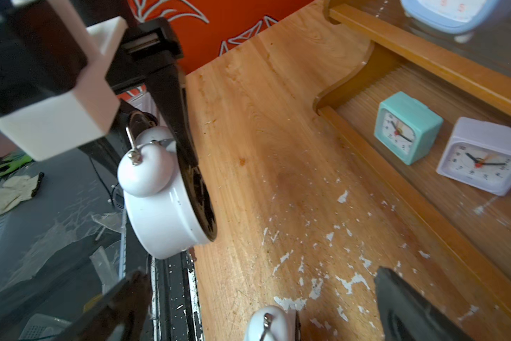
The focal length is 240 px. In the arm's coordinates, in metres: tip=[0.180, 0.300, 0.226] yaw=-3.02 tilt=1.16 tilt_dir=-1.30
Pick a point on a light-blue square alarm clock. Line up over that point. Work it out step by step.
Light-blue square alarm clock: pixel (406, 124)
Spot straight below the gripper: (323, 326)
Error right in the image: about 0.126 m
Error up in the image: about 0.166 m
Image right, in the arm's axes = (cos(yaw), sin(yaw)) = (cos(-3.02), sin(-3.02)) = (-0.993, -0.121)
Image up, in the arm's axes = (-sin(yaw), cos(yaw)) = (0.121, -0.993)
Move = error right * image right + error up * image up = 0.126 * (-0.993, -0.121) + 0.166 * (0.121, -0.993) = (-0.105, -0.180) m
Target = tip + move = (0.180, 0.300) + (-0.105, -0.180) = (0.075, 0.120) m
Length of the move = sqrt((-0.105)^2 + (-0.180)^2) = 0.208 m
Lined up before moving (within 0.02 m)? 0.208 >= 0.02, so no
